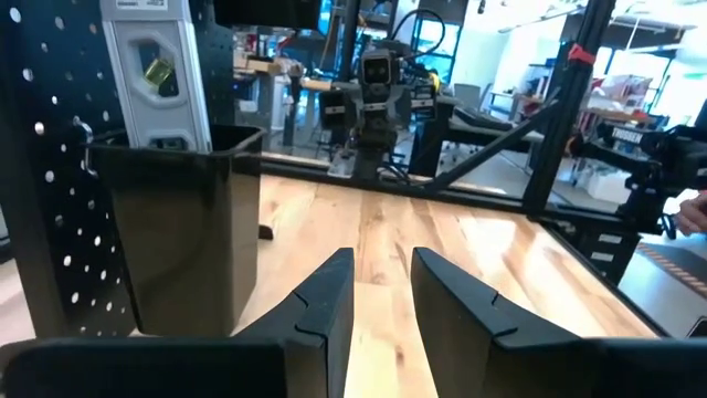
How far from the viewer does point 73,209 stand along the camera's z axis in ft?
0.739

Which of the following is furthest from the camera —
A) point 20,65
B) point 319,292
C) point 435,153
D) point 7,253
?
point 435,153

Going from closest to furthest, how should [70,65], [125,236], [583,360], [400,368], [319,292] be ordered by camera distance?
[583,360], [319,292], [70,65], [125,236], [400,368]

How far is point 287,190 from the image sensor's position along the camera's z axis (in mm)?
716

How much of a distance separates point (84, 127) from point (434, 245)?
48.1cm

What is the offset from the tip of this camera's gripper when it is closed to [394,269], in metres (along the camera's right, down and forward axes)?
(0.043, 0.073, 0.383)

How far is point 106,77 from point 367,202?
0.520m

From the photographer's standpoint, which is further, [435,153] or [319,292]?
[435,153]

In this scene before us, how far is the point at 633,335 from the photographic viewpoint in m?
0.438

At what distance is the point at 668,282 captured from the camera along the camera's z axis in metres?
2.108

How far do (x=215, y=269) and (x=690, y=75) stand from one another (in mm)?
5273

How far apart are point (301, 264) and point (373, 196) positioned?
1.061ft

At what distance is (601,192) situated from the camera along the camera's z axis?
358.7cm

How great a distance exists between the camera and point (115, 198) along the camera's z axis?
0.222 meters

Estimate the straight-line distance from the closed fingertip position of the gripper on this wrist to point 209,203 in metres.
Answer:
0.156

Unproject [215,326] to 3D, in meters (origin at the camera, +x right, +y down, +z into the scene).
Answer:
(-0.109, 0.096, 0.276)

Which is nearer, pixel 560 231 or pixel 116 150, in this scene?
pixel 116 150

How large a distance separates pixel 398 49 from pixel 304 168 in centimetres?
35.8

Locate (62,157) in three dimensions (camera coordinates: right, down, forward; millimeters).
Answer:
(-176, -27, 211)

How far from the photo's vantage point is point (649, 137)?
746mm

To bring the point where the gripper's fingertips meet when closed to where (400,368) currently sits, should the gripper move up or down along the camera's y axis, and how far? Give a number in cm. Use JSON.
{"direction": "down", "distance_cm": 13.0}

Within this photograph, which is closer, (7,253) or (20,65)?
(20,65)

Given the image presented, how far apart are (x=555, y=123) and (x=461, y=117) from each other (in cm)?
86.5

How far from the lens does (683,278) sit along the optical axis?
2191mm

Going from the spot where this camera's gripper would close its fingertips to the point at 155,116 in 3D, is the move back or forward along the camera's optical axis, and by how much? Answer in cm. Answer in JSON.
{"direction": "forward", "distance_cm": 10.3}

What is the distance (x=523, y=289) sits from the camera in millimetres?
499

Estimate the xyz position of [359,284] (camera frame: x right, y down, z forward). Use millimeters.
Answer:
(4, 102, 444)
